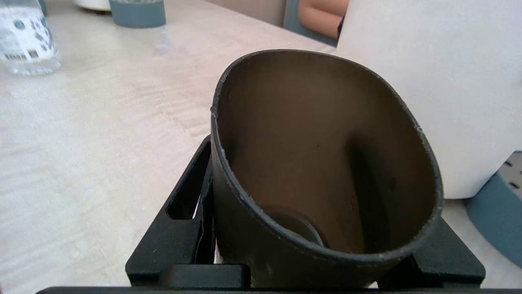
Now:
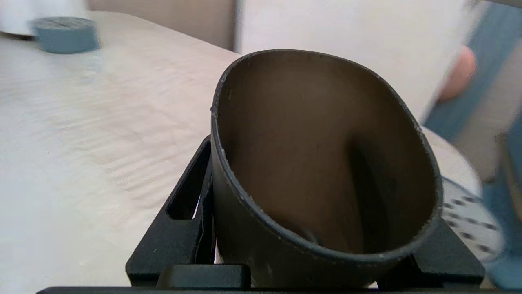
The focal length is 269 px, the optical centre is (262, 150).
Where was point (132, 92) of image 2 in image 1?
[204, 65]
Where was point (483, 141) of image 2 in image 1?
out of view
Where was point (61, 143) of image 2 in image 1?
[147, 106]
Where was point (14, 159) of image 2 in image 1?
[108, 117]
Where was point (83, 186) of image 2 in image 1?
[175, 146]
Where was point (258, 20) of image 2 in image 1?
out of view
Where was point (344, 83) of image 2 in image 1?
on the gripper
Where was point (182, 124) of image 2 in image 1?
hidden
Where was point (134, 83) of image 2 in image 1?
[204, 57]
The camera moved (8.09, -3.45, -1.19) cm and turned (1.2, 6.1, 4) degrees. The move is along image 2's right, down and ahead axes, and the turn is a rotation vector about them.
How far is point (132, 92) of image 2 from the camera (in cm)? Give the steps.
Same point in image 1: (204, 65)
Lens distortion: small
Corrected for the turn = (204, 65) rotated by (-1.2, -6.1, -4) degrees = (168, 74)
Shift in x = 168 - 132 = 36 px
Pixels from centre = 168 - 262 = -94 px
Depth = (focal length * move right - pixels from centre * move ahead) / shift = (269 * 8.09 - (-94) * (-1.19)) / 36 = (2176.21 - 111.86) / 36 = 2064.35 / 36 = 57.3 cm
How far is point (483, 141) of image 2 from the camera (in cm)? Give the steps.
Same point in image 1: out of view, so can't triangulate
Depth: about 113.4 cm
